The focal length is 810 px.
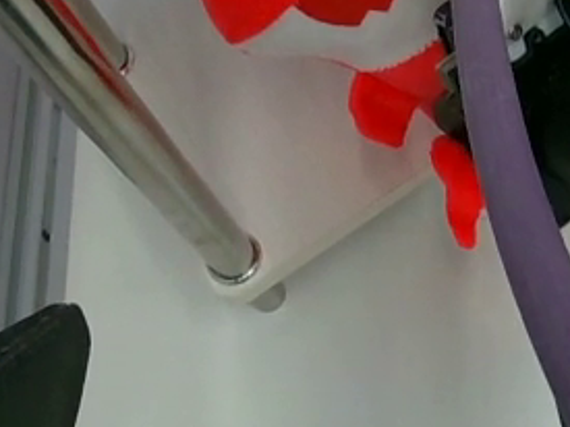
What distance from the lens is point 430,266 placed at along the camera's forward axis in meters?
0.475

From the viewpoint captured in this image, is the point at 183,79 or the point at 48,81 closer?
the point at 48,81

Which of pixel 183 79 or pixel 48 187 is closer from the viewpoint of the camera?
pixel 183 79

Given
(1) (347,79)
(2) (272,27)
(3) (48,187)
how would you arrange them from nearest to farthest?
1. (2) (272,27)
2. (1) (347,79)
3. (3) (48,187)

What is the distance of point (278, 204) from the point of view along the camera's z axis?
1.451 ft

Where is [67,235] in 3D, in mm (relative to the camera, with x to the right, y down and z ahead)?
(-148, 15, 558)

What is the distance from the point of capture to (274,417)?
462 mm

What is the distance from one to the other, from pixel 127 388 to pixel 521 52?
1.085 ft

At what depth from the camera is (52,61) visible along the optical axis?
0.249 m

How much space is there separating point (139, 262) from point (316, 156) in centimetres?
14.7

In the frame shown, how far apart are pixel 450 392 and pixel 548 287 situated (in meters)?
0.376

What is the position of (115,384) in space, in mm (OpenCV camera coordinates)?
(-103, 104, 493)

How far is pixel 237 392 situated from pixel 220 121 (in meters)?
0.158

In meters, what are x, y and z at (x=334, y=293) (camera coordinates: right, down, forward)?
(0.030, 0.048, 0.483)

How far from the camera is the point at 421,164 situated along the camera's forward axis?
1.417 ft

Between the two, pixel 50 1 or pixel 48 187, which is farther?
pixel 48 187

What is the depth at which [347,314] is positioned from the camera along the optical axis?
18.73 inches

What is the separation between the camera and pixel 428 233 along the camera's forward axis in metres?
0.484

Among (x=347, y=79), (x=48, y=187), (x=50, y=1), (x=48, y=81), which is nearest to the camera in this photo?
(x=50, y=1)

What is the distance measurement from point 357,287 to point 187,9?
203 mm

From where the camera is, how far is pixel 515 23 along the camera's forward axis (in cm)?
24.4

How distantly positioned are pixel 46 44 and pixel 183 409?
0.287 m

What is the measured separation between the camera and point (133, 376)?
0.493 m
